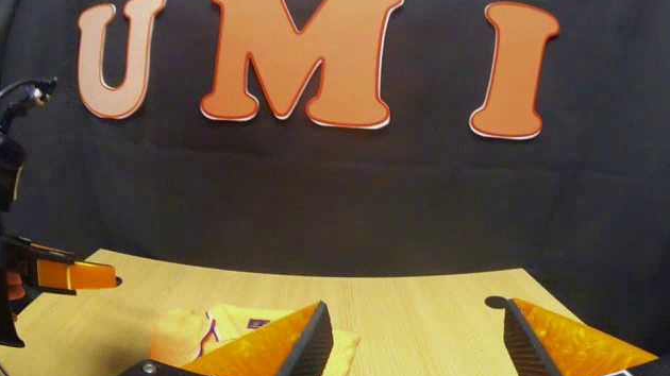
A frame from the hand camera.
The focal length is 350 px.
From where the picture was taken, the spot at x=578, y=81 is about 51.8 centimetres away.
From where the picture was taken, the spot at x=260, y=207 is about 65.8 centimetres away.
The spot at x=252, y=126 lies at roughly 59.6 centimetres from the camera.
